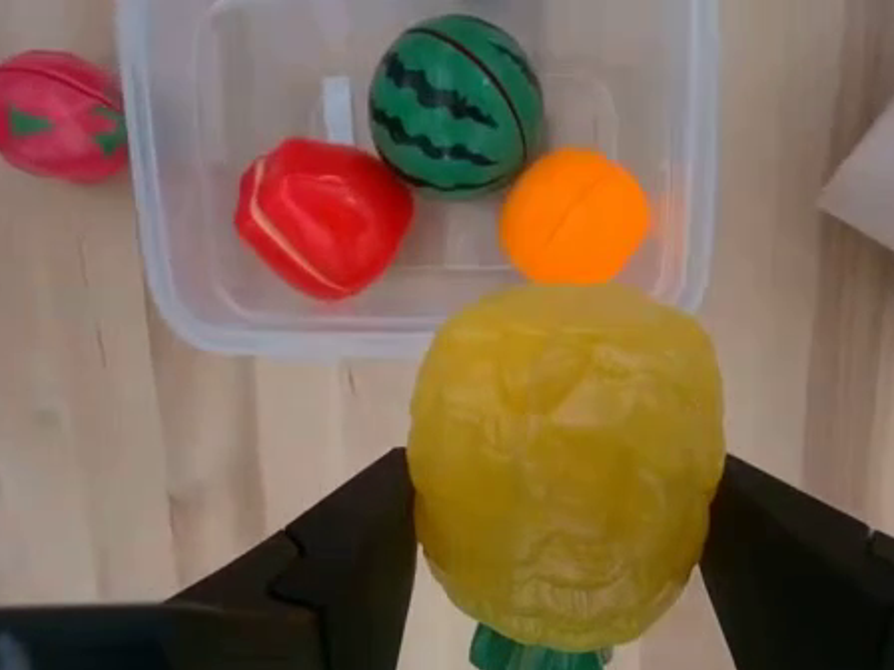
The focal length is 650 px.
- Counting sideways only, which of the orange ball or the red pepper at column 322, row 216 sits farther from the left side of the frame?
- The orange ball
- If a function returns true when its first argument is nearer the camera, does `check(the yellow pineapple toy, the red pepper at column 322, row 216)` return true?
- Yes
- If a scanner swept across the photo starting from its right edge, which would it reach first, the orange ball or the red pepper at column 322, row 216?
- The orange ball
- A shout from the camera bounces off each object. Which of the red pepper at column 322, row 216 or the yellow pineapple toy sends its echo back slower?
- The red pepper
